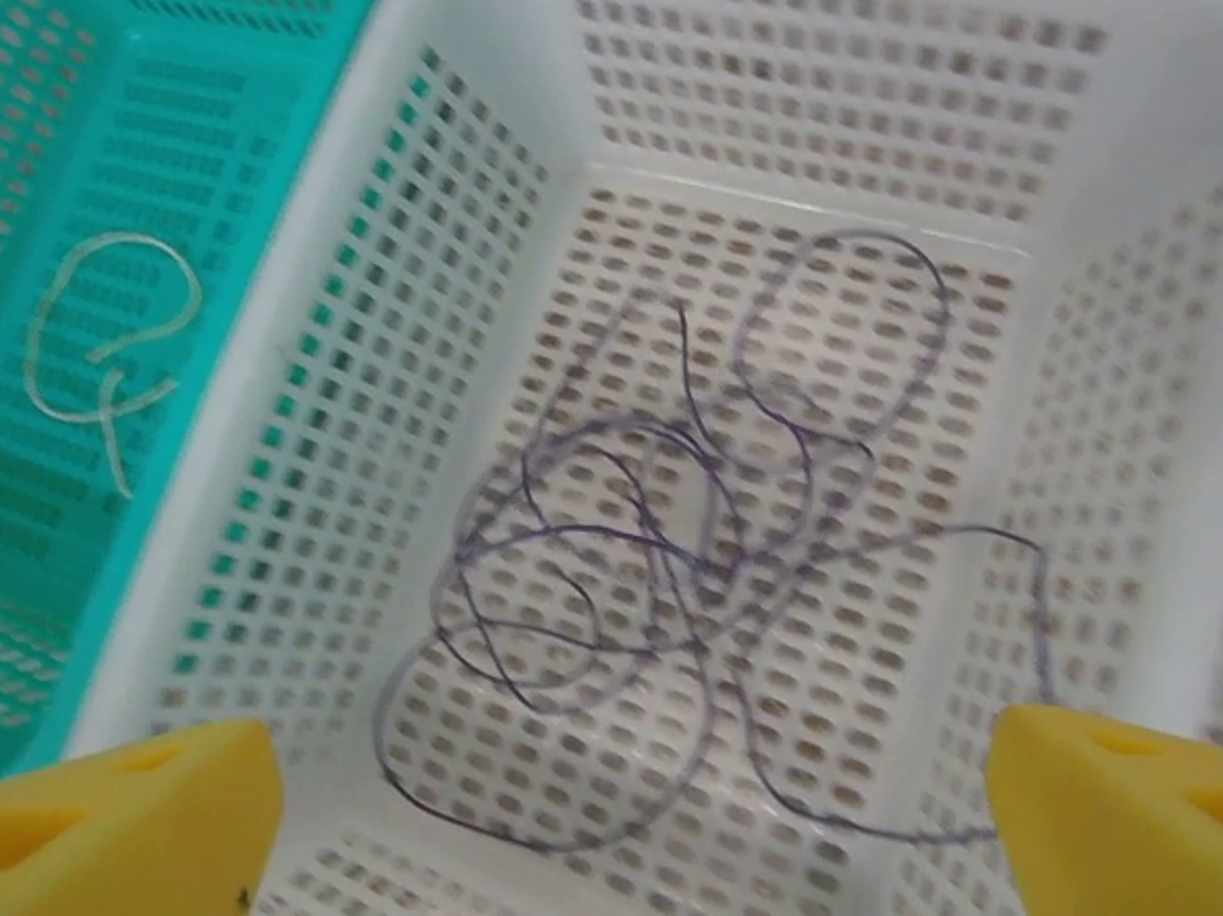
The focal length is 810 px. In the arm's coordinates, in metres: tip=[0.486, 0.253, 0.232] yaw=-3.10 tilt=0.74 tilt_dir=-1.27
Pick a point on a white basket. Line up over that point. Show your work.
White basket: pixel (476, 69)
Spot straight below the gripper: (762, 695)
Error right in the picture ≈ -0.081 m
Error up in the picture ≈ 0.214 m
Picture right, in the arm's axes = (cos(yaw), sin(yaw)) = (cos(-3.10), sin(-3.10)) = (-0.999, -0.042)
Picture up, in the arm's axes = (-sin(yaw), cos(yaw)) = (0.042, -0.999)
Move = error right × picture right + error up × picture up = -0.081 × (-0.999, -0.042) + 0.214 × (0.042, -0.999) = (0.090, -0.210) m
New position = tip + move = (0.486, 0.253) + (0.090, -0.210) = (0.576, 0.043) m
Length of the move = √(0.090² + (-0.210)²) = 0.228 m
Lined up before moving (within 0.02 m)? 0.228 ≥ 0.02, so no
